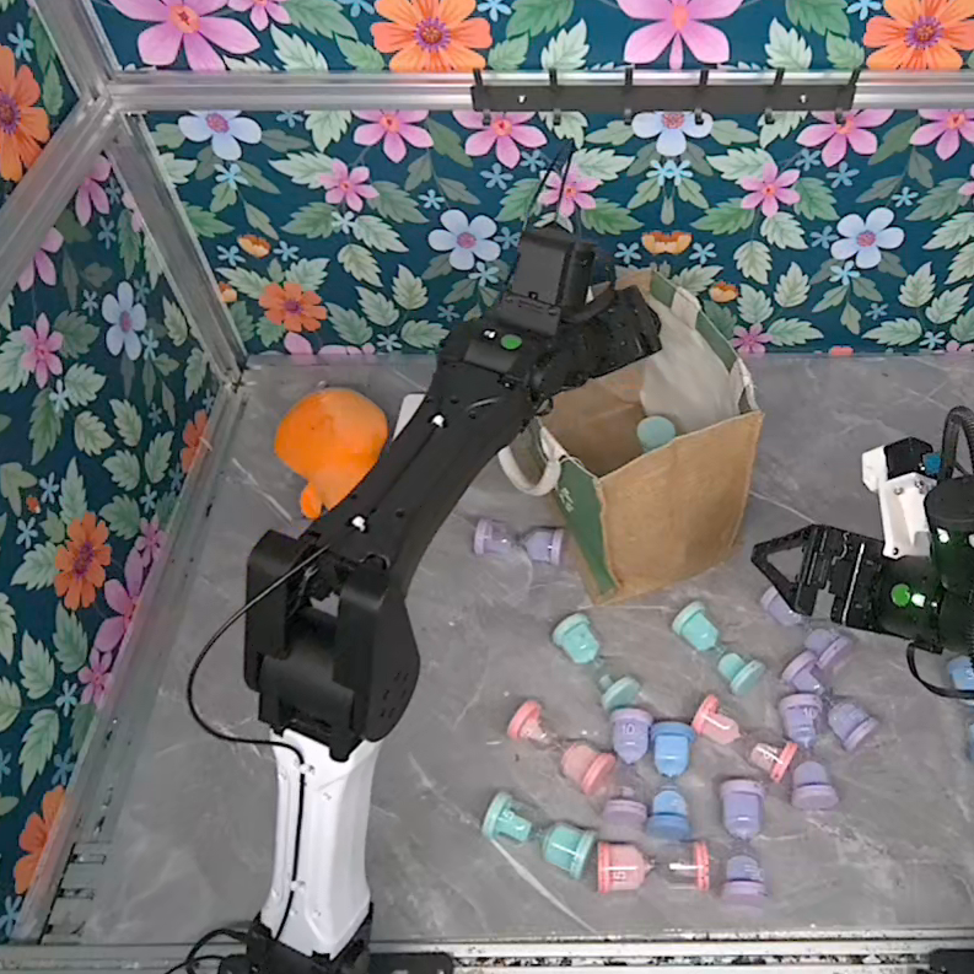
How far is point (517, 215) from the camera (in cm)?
109.6
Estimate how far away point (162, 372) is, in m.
1.110
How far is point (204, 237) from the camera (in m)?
1.112
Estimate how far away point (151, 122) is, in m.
0.988
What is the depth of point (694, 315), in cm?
96.0
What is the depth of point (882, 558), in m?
0.655
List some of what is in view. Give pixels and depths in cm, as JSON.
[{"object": "teal hourglass near bag", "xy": [619, 693], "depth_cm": 89.1}, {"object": "purple hourglass", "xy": [629, 727], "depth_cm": 87.0}, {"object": "teal hourglass", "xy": [692, 620], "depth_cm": 95.2}, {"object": "black hook rail", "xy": [705, 98], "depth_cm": 93.4}, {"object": "purple hourglass right pair", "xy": [854, 727], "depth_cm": 87.2}, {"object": "blue hourglass", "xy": [671, 741], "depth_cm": 87.7}]
